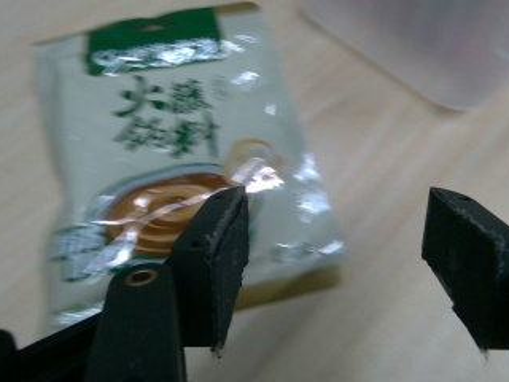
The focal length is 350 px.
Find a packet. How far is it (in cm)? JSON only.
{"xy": [172, 128], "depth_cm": 17.0}
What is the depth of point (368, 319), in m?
0.147
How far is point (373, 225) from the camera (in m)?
0.164
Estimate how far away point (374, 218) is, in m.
0.165
